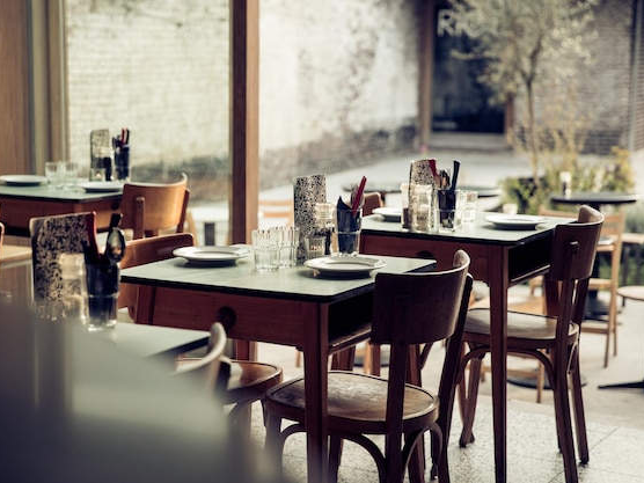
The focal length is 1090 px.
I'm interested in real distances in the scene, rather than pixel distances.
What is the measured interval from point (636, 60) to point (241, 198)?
11063mm

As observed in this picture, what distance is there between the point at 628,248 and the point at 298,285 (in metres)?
6.41

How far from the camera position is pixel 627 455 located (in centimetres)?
408

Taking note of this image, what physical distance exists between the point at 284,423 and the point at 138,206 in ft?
3.92

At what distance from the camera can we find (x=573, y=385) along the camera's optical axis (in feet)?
13.0

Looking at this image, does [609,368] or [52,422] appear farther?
[609,368]

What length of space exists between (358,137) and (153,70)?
1008 centimetres

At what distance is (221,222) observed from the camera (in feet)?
18.4

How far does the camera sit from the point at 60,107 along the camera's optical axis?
6.06 m

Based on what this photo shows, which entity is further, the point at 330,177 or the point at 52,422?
the point at 330,177

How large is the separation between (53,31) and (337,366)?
3055 mm

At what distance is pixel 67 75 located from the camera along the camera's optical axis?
236 inches

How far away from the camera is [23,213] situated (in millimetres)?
4998

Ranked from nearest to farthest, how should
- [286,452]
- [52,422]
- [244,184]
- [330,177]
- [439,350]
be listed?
[52,422] < [286,452] < [244,184] < [439,350] < [330,177]

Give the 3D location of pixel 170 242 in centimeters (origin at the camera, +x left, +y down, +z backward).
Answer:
(47, 0, -340)

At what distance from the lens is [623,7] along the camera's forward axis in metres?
14.9

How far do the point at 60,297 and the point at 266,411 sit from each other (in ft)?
2.55

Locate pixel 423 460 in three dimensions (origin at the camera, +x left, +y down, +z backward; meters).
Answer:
(-0.31, 0.66, -3.29)

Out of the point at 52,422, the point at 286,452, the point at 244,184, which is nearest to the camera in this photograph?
the point at 52,422

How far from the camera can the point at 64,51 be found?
6009 mm

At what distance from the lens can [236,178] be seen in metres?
5.42

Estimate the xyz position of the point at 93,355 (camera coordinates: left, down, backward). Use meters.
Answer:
(0.17, 0.09, -0.82)

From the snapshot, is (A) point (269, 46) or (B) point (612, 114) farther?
(B) point (612, 114)
